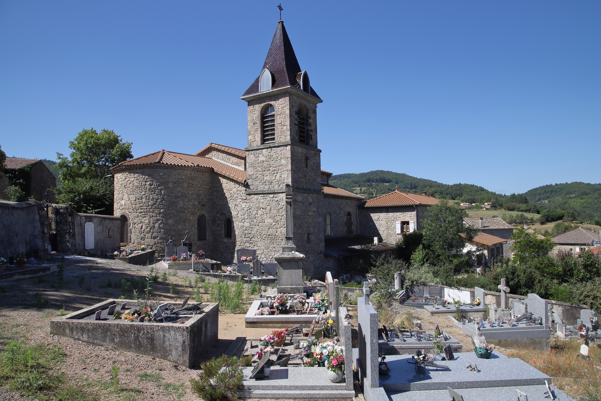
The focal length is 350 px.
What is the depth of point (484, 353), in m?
6.887
